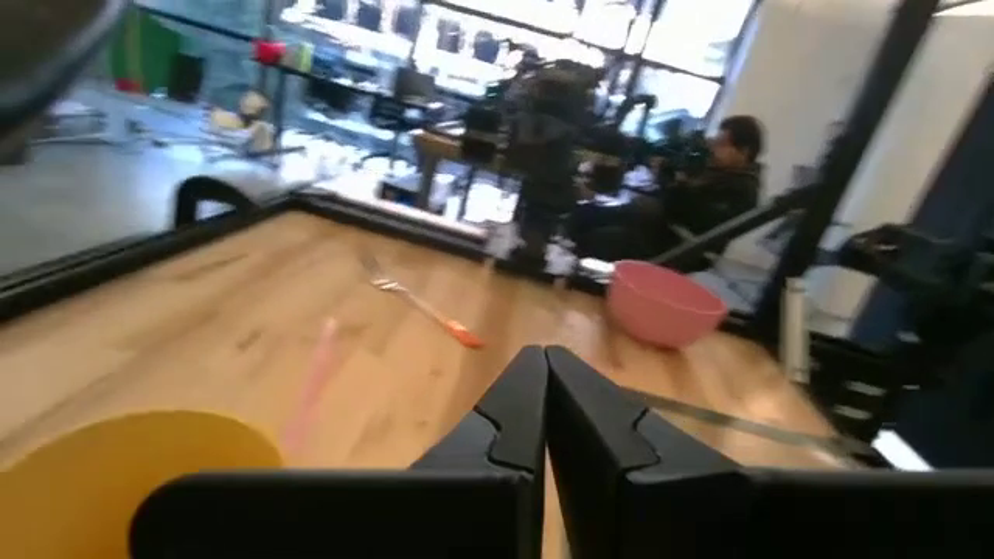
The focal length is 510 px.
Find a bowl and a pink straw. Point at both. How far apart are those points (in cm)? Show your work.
Bowl: pixel (663, 308), depth ~ 59.5 cm
Pink straw: pixel (322, 362), depth ~ 42.2 cm
Gap in the image plane ~ 34.5 cm
Depth gap = 59.5 - 42.2 = 17.3 cm
Total distance = sqrt(gap in the image plane**2 + depth gap**2) = sqrt(34.5**2 + 17.3**2) = 38.6 cm
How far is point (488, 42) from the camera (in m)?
4.074
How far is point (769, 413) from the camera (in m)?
0.545
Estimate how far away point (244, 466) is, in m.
0.185
